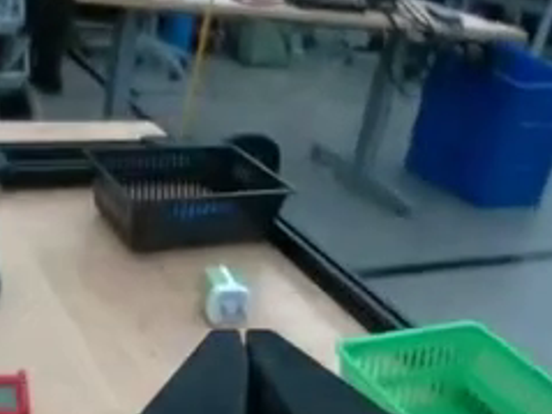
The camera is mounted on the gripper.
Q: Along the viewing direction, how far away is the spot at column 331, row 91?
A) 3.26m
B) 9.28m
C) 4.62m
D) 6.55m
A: C)
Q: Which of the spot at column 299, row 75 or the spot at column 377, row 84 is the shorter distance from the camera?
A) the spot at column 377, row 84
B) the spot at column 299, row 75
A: A)
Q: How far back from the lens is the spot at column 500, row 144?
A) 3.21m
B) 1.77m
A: A)
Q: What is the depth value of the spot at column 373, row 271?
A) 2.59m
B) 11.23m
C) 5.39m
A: A)
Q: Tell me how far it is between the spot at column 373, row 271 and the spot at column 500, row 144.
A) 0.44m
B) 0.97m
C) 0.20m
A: B)
